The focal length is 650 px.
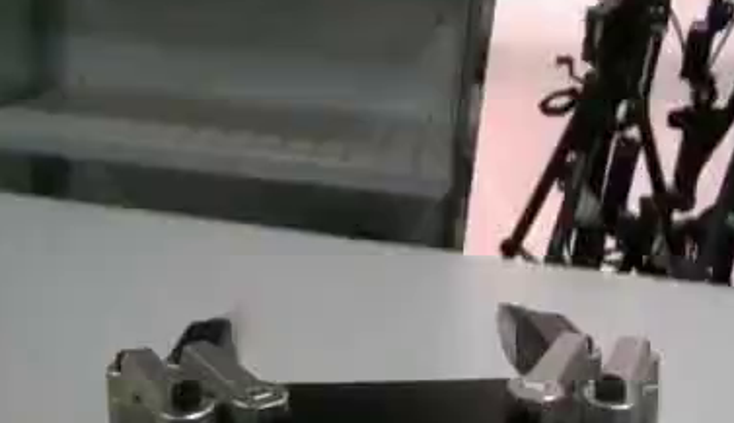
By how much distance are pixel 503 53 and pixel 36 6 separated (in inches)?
39.38

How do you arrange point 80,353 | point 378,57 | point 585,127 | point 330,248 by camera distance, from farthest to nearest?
1. point 378,57
2. point 585,127
3. point 330,248
4. point 80,353

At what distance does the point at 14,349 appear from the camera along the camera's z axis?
0.394 m

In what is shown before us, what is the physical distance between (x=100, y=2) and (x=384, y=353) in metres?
1.247

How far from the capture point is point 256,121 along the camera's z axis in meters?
1.247

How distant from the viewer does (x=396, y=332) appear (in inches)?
17.62

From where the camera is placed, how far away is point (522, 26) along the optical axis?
1324mm

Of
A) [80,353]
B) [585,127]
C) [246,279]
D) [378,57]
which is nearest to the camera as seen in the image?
[80,353]

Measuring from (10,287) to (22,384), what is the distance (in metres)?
0.128

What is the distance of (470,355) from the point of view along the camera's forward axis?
1.403ft

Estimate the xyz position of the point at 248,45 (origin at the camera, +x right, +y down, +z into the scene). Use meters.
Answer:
(-0.253, -0.352, 1.358)

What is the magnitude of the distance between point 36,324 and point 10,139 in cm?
81.8

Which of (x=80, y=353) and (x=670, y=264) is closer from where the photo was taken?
(x=80, y=353)

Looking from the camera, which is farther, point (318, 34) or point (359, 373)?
point (318, 34)

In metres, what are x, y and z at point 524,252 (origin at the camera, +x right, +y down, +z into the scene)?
(0.338, 0.087, 1.392)

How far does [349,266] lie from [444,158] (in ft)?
1.966

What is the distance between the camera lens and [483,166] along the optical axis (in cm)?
139.3

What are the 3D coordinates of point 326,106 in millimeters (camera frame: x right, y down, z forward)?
(-88, -225, 1374)

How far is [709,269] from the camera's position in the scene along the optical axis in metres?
1.106

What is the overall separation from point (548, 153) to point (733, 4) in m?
0.470

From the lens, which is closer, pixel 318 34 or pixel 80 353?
pixel 80 353

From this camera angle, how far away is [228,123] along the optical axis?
4.053 feet

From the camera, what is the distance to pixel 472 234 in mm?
1430
